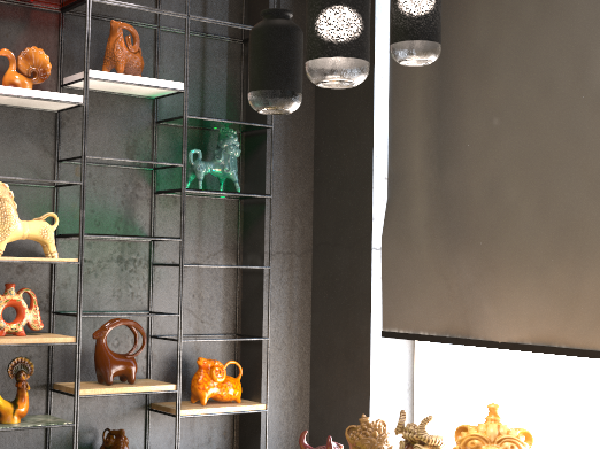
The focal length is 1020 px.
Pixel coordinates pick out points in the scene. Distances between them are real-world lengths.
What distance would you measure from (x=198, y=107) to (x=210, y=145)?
20 centimetres

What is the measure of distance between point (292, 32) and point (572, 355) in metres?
2.12

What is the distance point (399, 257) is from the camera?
4.61 meters

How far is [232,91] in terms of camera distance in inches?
199

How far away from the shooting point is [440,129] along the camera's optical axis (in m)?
4.44

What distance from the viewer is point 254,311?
4.96 meters

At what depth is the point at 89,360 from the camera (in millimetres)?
4521

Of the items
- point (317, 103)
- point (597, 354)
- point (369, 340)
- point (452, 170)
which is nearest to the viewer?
point (597, 354)

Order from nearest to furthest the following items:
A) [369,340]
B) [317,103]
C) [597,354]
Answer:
1. [597,354]
2. [369,340]
3. [317,103]

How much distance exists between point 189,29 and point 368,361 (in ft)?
5.68

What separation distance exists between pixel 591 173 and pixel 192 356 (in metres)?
2.05

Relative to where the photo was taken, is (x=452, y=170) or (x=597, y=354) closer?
(x=597, y=354)

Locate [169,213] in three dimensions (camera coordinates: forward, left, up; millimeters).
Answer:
(4800, 621, 55)

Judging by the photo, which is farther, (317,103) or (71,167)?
(317,103)

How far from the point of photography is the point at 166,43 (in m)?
4.81

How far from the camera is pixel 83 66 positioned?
14.9 feet

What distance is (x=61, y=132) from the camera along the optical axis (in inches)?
176

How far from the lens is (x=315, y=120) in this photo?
16.8 ft

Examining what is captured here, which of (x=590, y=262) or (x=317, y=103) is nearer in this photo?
(x=590, y=262)

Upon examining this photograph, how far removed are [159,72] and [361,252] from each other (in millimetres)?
1276

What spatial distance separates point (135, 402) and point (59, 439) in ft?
1.32

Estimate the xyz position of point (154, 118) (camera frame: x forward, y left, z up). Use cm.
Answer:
(475, 69, 50)

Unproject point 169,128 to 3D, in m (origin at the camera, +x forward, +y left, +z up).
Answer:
(4.81, 0.62, 0.46)
